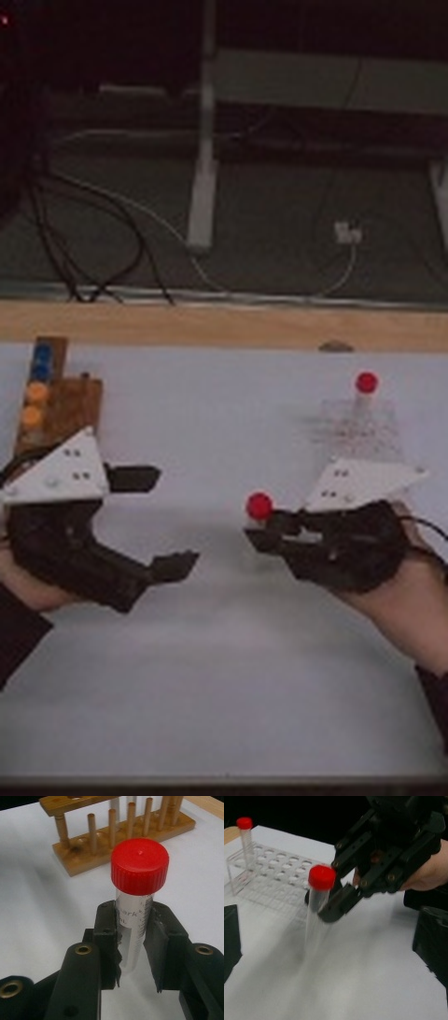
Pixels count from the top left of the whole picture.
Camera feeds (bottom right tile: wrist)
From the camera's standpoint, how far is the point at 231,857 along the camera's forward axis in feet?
0.993

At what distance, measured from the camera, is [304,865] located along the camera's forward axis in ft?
1.082

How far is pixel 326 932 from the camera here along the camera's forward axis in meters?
0.322

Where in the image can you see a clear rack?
(271, 873)

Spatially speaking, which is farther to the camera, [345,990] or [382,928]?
[382,928]

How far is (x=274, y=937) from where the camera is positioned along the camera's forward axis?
29.6cm

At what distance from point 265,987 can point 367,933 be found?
0.177 meters

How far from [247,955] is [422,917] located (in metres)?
0.245

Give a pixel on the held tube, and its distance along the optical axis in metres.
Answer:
[318,896], 0.165 metres

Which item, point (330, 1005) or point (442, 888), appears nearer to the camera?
point (330, 1005)

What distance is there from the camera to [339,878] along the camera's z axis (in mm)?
211

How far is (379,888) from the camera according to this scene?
18.3 centimetres

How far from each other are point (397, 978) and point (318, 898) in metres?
0.183

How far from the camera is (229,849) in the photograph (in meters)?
0.458

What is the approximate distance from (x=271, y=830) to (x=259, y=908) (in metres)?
0.333

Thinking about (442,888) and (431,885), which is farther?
(442,888)

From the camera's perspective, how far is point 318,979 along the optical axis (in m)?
0.261

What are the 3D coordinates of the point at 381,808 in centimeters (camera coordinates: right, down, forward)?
(4.1, -9.2, 19.4)

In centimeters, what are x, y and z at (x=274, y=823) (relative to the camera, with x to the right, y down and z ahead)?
(-38.0, -52.6, 121.9)
